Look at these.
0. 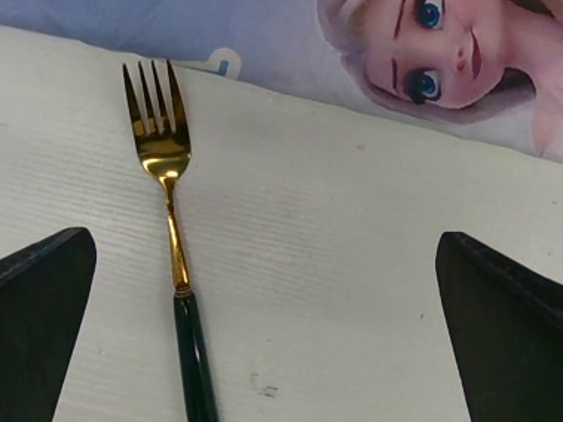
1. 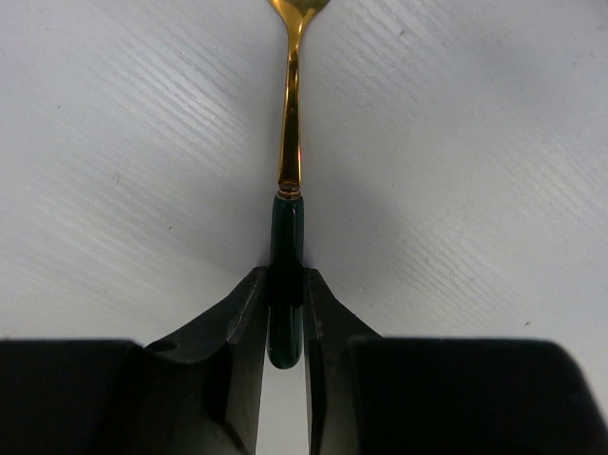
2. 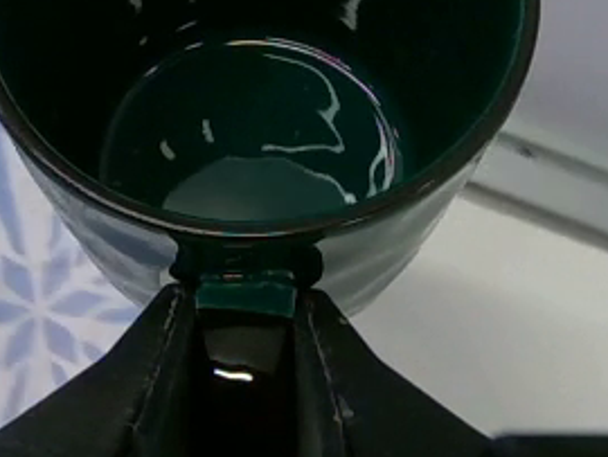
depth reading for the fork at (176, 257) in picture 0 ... 10.6 inches
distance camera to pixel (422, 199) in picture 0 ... 10.9 inches
